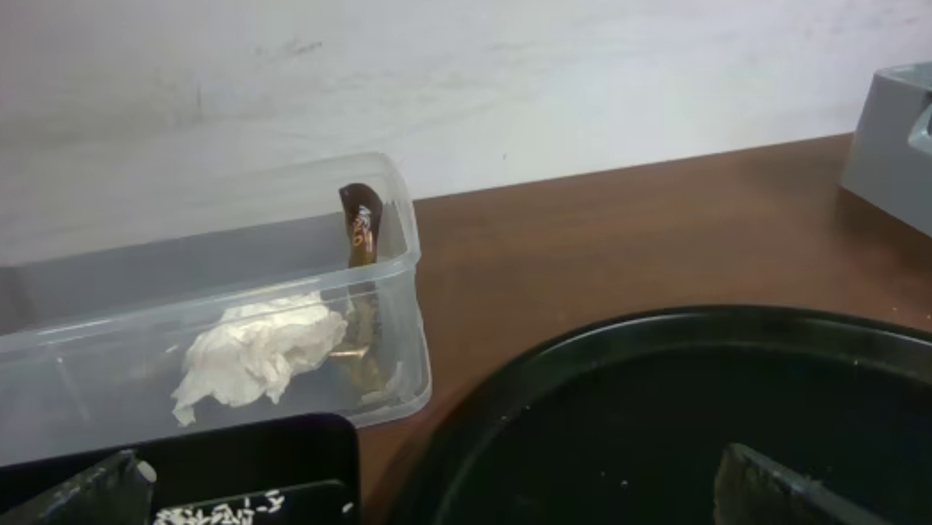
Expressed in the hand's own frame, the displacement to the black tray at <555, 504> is 5.8 cm to the right, 15.1 cm down and 13.2 cm forward.
